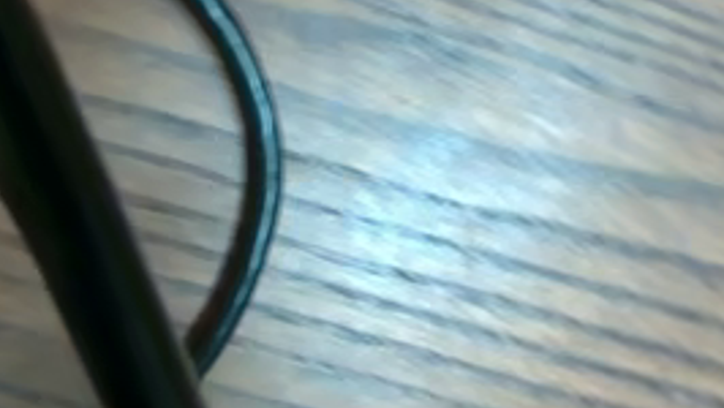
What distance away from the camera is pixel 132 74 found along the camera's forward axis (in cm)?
12.9

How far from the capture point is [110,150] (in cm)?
13.0

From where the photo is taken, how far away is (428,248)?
14.5 centimetres

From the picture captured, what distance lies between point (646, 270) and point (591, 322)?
0.51 inches

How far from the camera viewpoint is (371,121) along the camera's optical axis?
14.0 centimetres

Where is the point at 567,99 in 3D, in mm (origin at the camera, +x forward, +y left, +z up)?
(149, -33, 17)

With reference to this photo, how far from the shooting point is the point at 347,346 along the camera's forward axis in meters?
0.143

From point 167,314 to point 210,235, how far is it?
0.014 m

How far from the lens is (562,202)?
5.94 inches

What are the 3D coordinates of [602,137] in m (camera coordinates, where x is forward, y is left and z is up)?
(0.152, -0.039, 0.011)

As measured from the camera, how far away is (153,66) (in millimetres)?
130

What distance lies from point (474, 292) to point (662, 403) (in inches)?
1.65

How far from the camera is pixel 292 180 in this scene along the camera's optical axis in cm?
13.8

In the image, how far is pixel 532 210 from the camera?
15.0 cm

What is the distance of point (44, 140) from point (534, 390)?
9.1cm

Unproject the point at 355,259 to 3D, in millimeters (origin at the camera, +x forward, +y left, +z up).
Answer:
(142, 2, -9)

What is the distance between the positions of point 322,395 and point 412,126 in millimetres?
46
